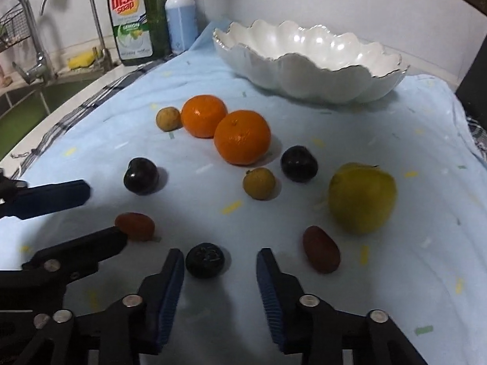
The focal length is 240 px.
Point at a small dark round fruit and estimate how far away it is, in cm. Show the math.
Pixel: (206, 259)
Edge pixels: (205, 243), (205, 279)
Size in the image = 279 - 243 = 36 px
Physical size ≈ 2.1 cm
Depth = focal length · physical size / size in the image = 240 · 2.1 / 36 = 14.0 cm
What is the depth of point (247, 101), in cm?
27.2
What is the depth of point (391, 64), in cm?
25.5
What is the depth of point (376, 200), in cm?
11.9
